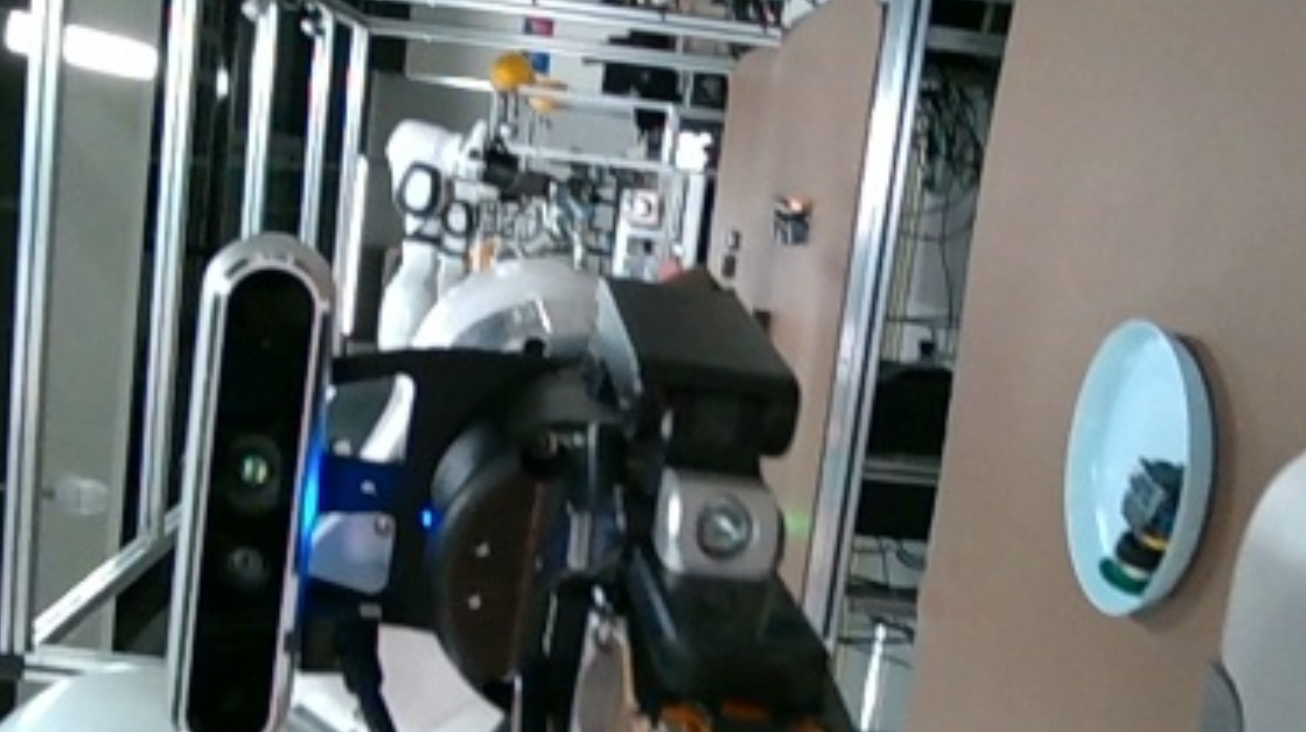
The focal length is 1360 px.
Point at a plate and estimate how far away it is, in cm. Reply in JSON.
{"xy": [1139, 450], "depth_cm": 83.0}
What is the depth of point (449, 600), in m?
0.331
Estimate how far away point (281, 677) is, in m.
0.334
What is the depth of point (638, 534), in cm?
26.4
